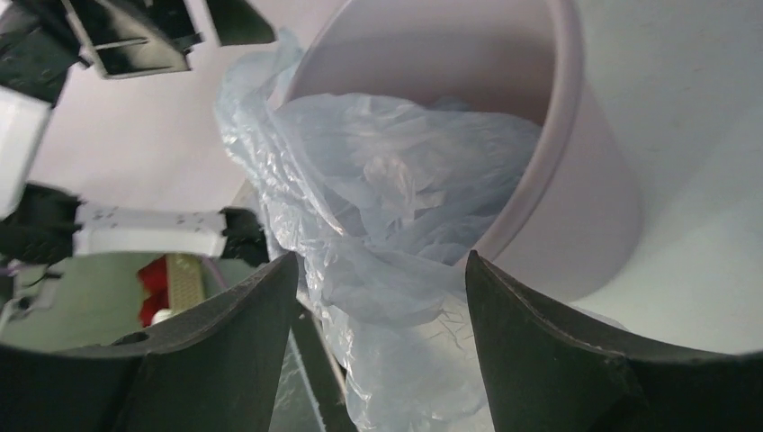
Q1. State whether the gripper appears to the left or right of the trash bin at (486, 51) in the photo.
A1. left

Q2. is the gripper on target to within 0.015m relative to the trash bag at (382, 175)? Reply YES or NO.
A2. NO

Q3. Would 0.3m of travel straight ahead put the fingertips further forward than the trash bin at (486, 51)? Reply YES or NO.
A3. YES

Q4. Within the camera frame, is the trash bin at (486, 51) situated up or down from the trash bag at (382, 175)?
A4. up

